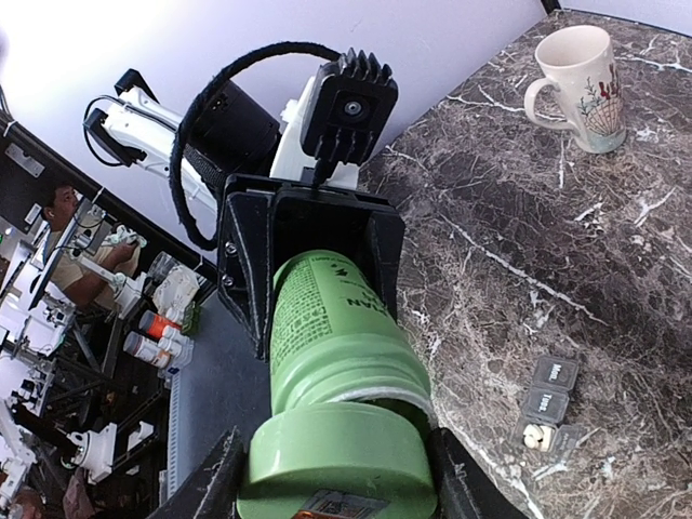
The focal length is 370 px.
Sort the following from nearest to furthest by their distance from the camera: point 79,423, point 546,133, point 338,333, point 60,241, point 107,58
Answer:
point 338,333 < point 546,133 < point 107,58 < point 60,241 < point 79,423

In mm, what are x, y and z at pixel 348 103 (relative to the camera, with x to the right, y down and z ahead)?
(6, -69, 154)

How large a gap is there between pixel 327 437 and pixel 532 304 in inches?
13.58

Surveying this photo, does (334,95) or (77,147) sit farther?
(77,147)

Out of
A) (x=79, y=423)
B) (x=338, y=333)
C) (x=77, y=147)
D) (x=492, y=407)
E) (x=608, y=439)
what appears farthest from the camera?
(x=79, y=423)

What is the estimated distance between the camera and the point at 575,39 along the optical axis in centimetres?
31.6

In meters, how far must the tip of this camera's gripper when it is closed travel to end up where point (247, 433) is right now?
0.50

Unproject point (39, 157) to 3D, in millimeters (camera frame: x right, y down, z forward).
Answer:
(-605, -210, 570)

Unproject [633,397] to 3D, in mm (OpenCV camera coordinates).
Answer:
(253, 117, 229)

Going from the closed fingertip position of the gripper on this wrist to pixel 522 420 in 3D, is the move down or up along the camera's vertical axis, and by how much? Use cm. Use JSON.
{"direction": "down", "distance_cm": 9.1}

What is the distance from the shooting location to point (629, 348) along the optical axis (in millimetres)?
253

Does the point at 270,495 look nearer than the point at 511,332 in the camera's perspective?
Yes

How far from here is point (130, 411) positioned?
2.60 m

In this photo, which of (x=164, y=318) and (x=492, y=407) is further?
(x=164, y=318)

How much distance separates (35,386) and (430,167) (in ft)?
11.87

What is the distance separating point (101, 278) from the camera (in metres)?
1.29

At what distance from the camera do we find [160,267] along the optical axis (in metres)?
1.02

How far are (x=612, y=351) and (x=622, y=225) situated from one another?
14.0 centimetres

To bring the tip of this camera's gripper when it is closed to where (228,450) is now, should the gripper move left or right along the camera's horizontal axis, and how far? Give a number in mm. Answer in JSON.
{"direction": "left", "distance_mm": 26}

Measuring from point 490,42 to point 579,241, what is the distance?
0.55 meters

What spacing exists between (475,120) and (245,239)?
53.5 centimetres

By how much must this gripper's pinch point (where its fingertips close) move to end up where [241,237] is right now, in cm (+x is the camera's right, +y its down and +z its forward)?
(-4.4, -6.2, 7.4)

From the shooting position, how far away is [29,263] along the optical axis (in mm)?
2979

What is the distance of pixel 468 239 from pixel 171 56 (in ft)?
1.93

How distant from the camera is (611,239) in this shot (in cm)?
31.4

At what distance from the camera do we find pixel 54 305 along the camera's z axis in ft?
10.16

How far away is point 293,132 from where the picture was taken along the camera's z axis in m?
0.19
